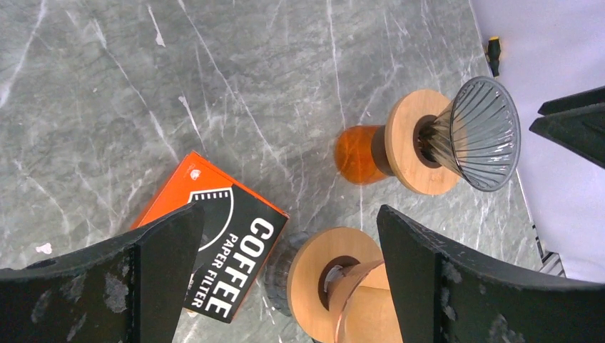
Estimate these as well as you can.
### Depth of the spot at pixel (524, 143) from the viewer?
0.680 metres

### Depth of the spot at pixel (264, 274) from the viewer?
0.398 metres

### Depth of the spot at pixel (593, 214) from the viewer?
0.622 metres

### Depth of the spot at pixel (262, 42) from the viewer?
0.415 metres

